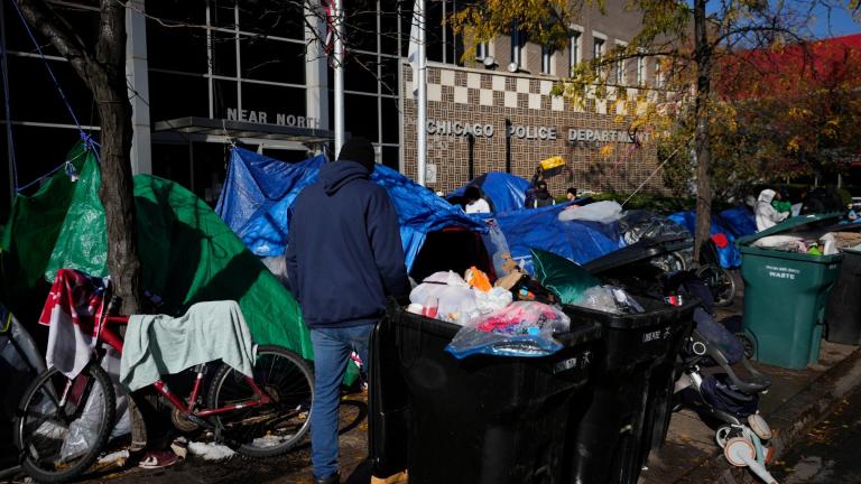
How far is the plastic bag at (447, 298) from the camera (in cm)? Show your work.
Opposite edges: (409, 298), (476, 298)
Actual span ≈ 31.6 cm
Span in the image = 476 − 409 = 67 px
Focal length ≈ 670 px
Depth = focal length × actual span ÷ span in the image = 670 × 31.6 ÷ 67 = 316.0 cm
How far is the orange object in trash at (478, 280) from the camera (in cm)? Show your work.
Opposite edges: (465, 271), (492, 288)
Actual span ≈ 16.1 cm
Span in the image = √((492 − 465)² + (288 − 271)²) = 32 px
Depth = focal length × actual span ÷ span in the image = 670 × 16.1 ÷ 32 = 337.1 cm
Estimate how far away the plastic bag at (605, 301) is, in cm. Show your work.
Opposite edges: (579, 296), (644, 309)
Actual span ≈ 34.9 cm
Span in the image = √((644 − 579)² + (309 − 296)²) = 66 px
Depth = focal length × actual span ÷ span in the image = 670 × 34.9 ÷ 66 = 354.3 cm
